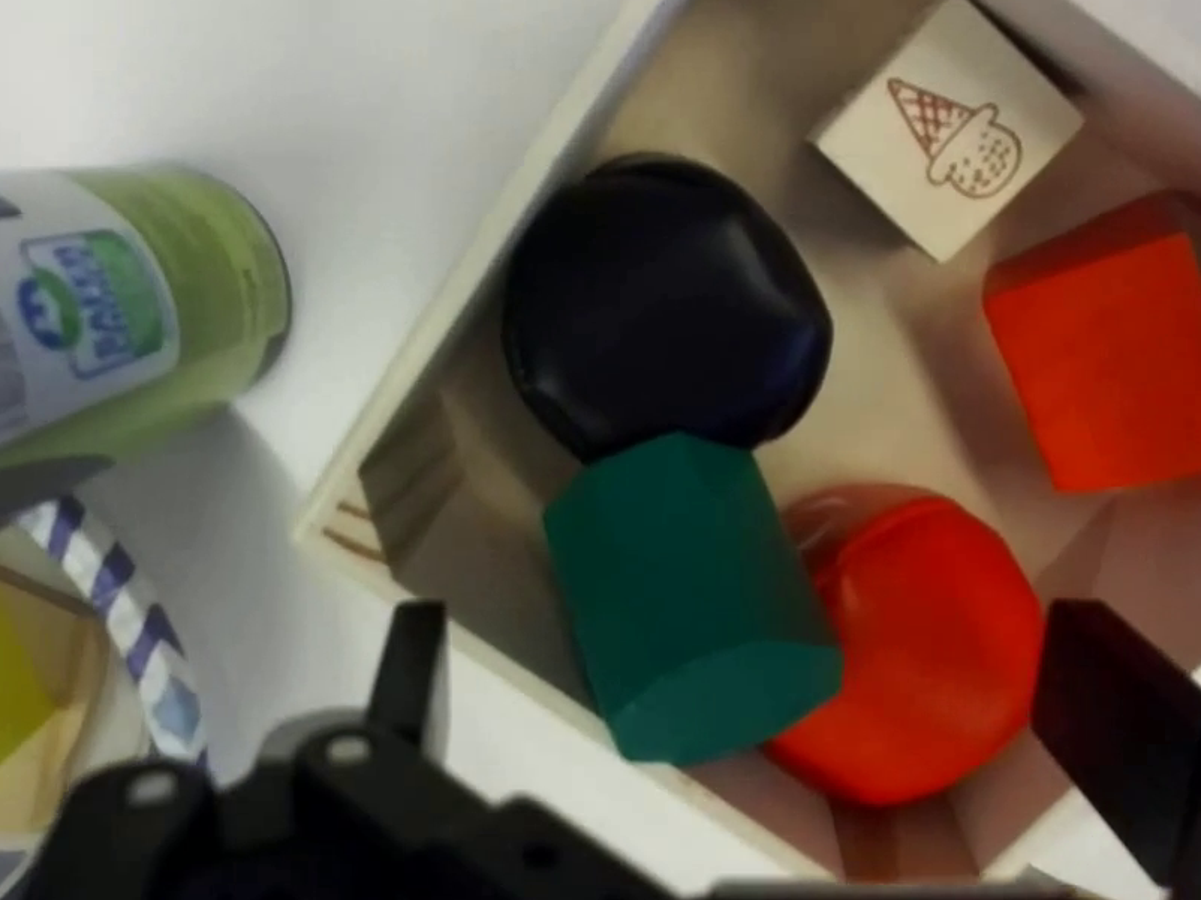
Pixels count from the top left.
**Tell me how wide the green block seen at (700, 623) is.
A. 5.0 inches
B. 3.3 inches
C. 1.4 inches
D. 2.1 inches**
C.

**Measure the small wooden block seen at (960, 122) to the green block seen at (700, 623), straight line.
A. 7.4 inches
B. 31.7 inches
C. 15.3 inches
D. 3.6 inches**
D.

